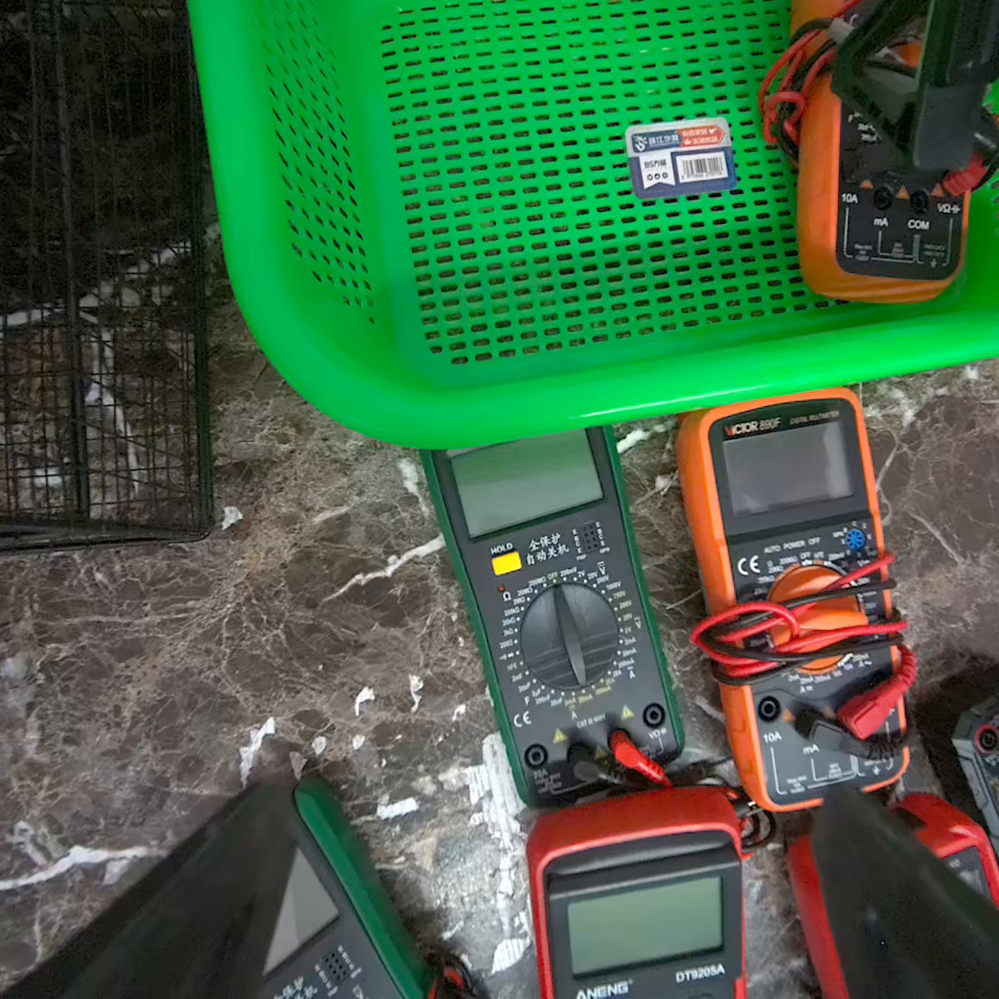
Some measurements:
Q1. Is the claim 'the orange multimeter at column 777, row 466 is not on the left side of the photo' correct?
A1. yes

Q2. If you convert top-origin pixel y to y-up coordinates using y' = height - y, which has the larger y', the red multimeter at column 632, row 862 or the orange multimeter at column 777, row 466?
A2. the orange multimeter

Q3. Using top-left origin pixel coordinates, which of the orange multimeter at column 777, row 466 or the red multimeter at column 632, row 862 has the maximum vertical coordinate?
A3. the red multimeter

